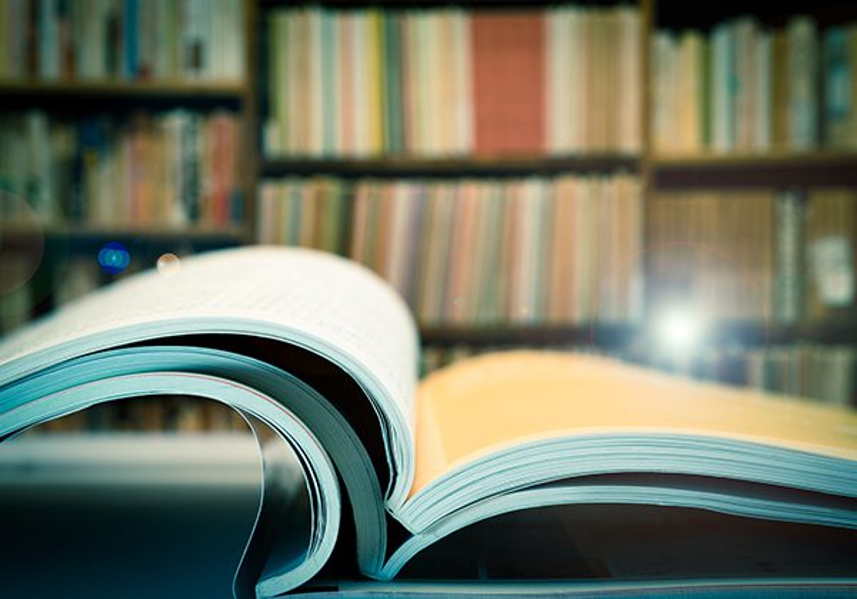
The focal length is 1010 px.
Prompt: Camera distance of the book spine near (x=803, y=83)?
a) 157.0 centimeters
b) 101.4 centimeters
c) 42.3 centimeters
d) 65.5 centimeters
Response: a

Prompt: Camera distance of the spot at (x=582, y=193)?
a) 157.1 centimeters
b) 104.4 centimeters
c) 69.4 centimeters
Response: a

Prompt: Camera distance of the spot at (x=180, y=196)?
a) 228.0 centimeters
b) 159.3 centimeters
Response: b

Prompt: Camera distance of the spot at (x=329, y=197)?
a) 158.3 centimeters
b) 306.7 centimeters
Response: a

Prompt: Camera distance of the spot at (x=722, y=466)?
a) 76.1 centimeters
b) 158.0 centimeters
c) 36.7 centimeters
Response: a

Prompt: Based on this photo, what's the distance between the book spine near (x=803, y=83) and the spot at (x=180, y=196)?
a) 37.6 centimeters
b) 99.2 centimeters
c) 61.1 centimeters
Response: b

